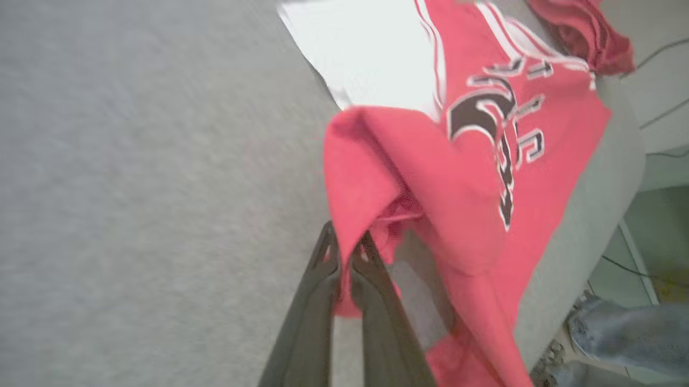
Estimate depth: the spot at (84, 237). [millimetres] 115 millimetres.
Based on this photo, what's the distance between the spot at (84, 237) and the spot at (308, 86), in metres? 0.145 metres.
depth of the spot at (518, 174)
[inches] 9.0 inches.
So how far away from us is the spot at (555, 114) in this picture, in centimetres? 25.6 centimetres.
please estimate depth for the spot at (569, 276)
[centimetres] 28.8 centimetres.
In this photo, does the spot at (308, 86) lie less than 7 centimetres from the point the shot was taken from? No.
